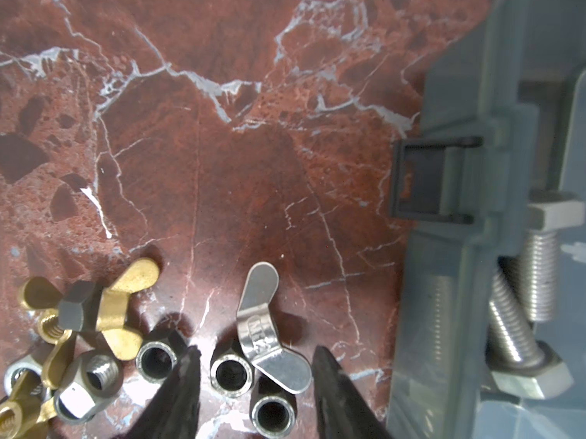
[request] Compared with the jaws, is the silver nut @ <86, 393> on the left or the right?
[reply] left
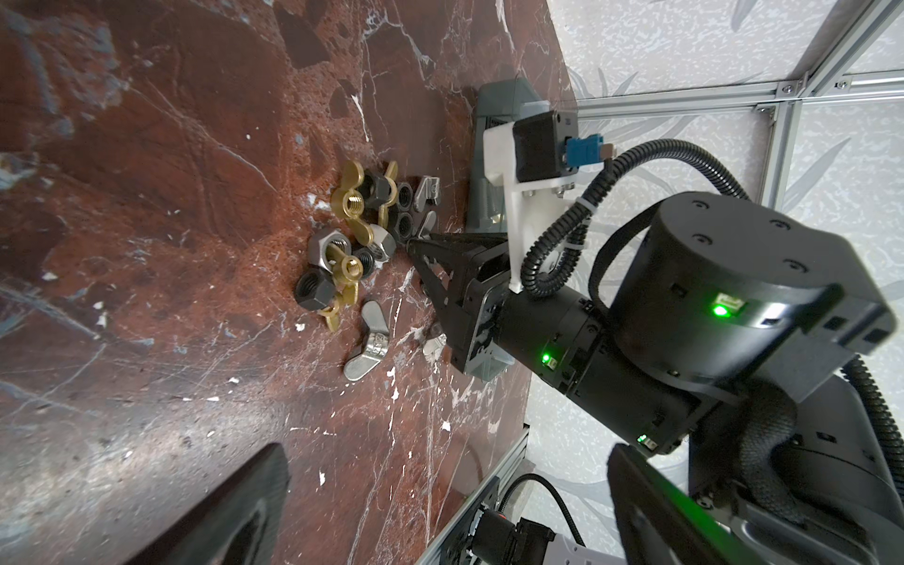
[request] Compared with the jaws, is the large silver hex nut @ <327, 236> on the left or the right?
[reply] left
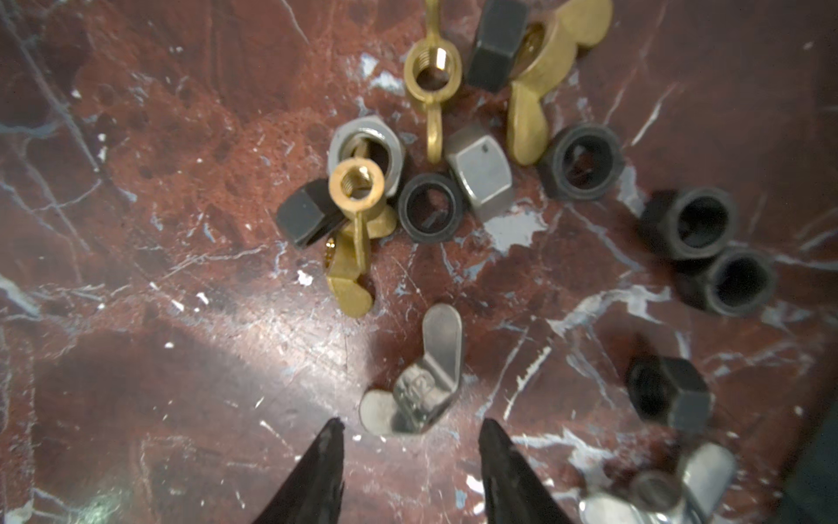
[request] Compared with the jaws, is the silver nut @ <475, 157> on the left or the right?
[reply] right
